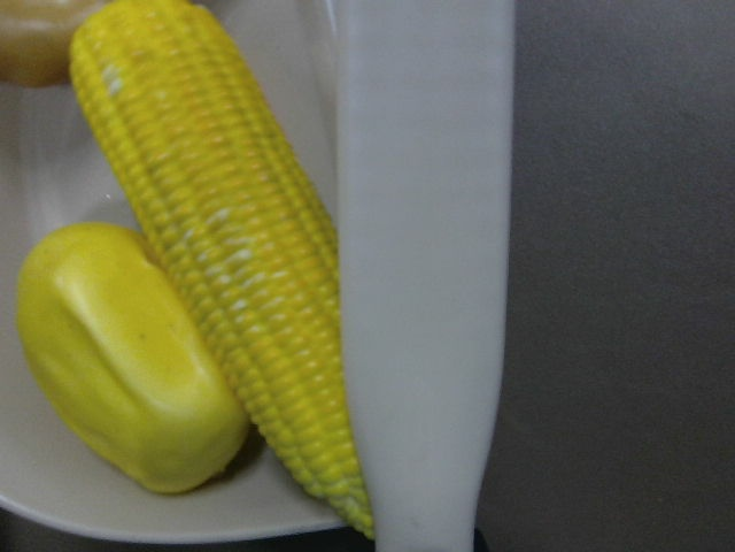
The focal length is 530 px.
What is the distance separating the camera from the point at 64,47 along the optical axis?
16.6 cm

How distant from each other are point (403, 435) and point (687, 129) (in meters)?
0.122

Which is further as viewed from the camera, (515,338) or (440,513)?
(515,338)

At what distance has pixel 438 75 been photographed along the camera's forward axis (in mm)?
115

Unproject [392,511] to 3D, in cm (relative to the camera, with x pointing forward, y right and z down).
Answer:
(12.3, 0.5, 5.5)

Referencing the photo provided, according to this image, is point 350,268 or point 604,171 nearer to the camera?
point 350,268

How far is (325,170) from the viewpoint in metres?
0.188

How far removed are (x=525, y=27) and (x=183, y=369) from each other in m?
0.148

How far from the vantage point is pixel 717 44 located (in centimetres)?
15.3

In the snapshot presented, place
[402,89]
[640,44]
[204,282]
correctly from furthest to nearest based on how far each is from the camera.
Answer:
[640,44], [204,282], [402,89]

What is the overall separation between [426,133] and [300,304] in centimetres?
5.3

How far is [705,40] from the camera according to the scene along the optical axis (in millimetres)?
154

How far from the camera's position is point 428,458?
120mm

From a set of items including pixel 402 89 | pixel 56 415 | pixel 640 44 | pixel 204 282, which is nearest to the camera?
pixel 402 89

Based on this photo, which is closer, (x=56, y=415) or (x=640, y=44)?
(x=640, y=44)

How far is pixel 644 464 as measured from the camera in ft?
0.535

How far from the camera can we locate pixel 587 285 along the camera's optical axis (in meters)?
0.167

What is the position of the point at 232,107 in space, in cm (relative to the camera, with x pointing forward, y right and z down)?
(14.6, -3.8, -4.6)

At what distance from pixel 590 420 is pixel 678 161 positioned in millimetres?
83

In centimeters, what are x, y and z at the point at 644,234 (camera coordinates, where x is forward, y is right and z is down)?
(16.1, 8.4, -1.2)

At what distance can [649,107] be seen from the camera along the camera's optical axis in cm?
15.9

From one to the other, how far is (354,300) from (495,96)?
5.5 centimetres

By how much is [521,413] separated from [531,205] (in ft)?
0.223
